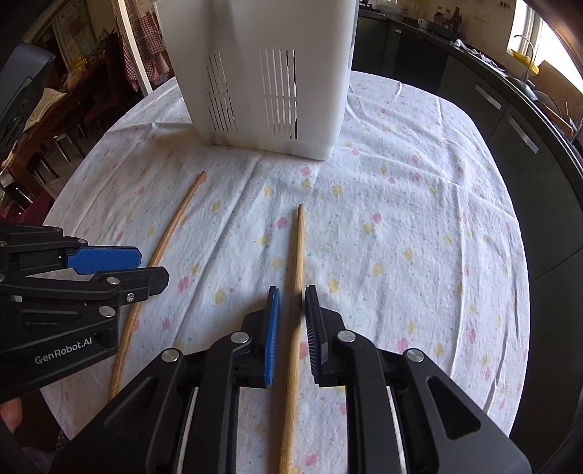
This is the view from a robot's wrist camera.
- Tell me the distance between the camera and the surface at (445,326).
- 114 mm
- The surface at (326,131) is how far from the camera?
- 150 mm
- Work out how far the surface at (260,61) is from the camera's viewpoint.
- 109 mm
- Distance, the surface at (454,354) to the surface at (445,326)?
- 22 mm
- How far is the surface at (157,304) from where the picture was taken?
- 128 mm
